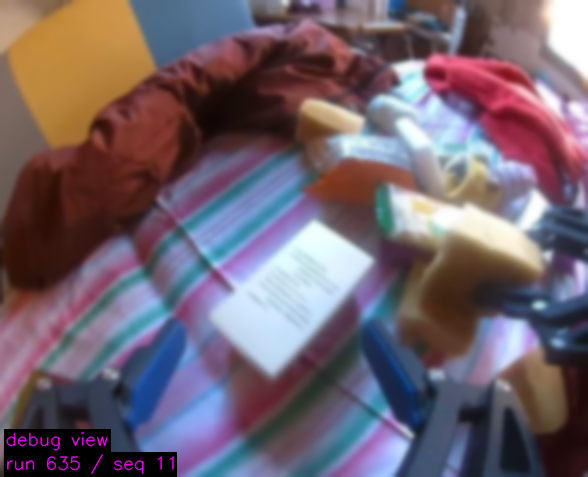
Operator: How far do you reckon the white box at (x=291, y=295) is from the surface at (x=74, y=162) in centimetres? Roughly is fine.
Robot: Approximately 21 cm.
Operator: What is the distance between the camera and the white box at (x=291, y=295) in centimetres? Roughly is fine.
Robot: Approximately 14 cm.
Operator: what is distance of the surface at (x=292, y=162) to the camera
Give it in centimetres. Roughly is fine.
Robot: Approximately 28 cm.
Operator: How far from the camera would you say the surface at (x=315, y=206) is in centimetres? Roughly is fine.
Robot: Approximately 25 cm.
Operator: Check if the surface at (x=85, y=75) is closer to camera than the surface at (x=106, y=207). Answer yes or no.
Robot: No.
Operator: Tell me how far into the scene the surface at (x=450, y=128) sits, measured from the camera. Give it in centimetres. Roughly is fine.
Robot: Approximately 35 cm.
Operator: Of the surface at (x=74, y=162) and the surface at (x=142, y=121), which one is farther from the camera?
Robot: The surface at (x=142, y=121).
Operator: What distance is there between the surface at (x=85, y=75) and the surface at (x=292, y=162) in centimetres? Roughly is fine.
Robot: Approximately 67 cm.
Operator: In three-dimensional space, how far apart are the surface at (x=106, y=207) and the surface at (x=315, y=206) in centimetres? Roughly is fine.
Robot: Approximately 20 cm.
